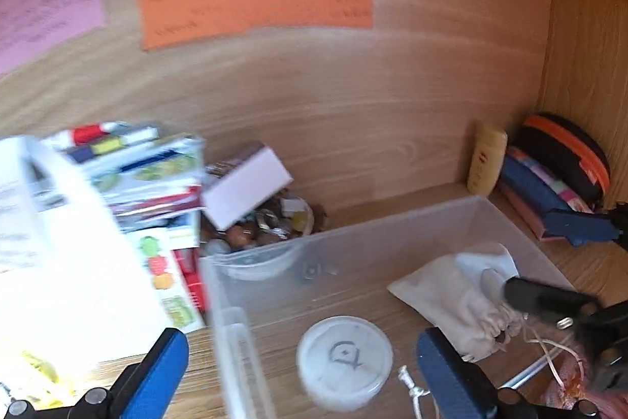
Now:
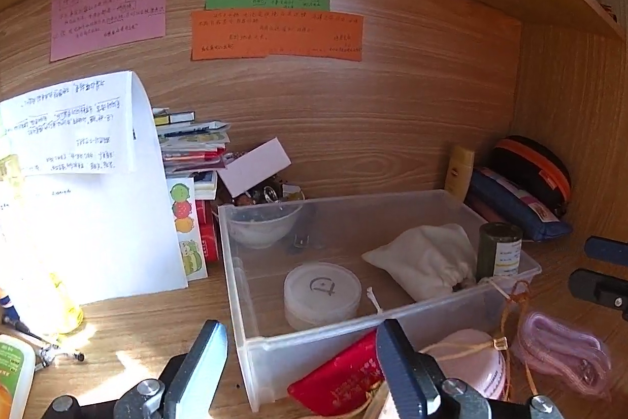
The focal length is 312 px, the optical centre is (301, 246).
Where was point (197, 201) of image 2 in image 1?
[175, 251]
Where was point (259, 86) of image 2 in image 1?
[240, 71]
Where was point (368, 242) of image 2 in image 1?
[392, 265]
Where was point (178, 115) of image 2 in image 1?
[137, 132]
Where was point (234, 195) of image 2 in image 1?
[223, 228]
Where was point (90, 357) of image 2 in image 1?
out of view
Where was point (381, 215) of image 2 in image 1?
[408, 235]
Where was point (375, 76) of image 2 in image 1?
[391, 46]
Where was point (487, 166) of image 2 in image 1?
[517, 146]
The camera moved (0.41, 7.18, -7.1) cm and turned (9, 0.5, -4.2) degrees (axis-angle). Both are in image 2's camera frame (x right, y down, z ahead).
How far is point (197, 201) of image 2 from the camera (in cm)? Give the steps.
In image 1: (175, 251)
Lens distortion: too large to triangulate
Depth ≈ 27.8 cm
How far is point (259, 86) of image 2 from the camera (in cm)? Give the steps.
In image 1: (240, 71)
Lens distortion: too large to triangulate
Depth ≈ 33.1 cm
